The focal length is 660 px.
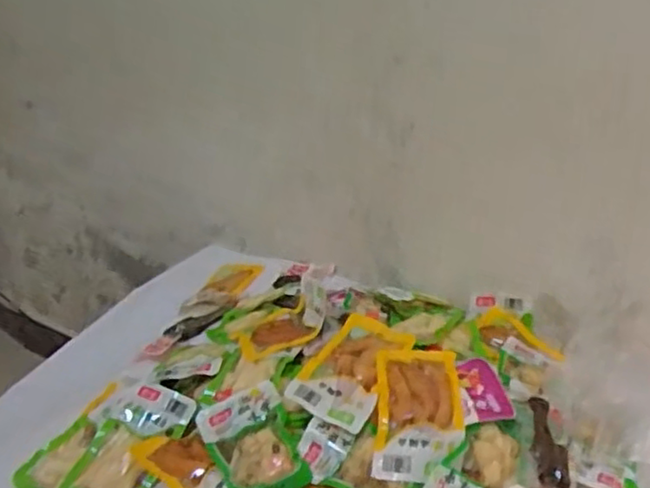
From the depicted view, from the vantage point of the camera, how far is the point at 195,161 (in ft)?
3.750

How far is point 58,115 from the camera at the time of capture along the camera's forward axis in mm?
1256

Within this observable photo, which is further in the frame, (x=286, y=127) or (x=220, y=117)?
(x=220, y=117)

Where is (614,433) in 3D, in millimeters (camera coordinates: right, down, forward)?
(276, 180, 618)

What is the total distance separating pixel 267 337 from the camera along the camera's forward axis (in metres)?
0.772

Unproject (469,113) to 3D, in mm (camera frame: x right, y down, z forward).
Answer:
(165, -148, 734)

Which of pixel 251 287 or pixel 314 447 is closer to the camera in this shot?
pixel 314 447

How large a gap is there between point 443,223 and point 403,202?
2.24 inches

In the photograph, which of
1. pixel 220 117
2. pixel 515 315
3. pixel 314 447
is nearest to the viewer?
pixel 314 447

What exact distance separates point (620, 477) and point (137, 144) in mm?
936

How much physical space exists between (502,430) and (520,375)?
85mm

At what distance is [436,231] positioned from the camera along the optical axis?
84.3cm

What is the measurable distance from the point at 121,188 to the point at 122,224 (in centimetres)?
7.7

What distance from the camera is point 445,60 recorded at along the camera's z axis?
72.3 cm

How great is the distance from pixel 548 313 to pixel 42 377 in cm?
63.8

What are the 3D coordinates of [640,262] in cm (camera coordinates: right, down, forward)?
(34.1, 2.0, 69.6)

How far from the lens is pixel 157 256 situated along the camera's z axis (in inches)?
50.51

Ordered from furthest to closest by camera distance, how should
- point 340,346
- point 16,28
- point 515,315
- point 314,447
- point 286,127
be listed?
point 16,28 > point 286,127 > point 515,315 > point 340,346 > point 314,447

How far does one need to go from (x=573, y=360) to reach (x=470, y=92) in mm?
310

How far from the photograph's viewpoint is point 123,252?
53.03 inches

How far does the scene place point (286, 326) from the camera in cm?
79.3

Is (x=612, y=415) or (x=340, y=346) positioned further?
(x=340, y=346)

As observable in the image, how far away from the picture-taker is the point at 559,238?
0.742 meters
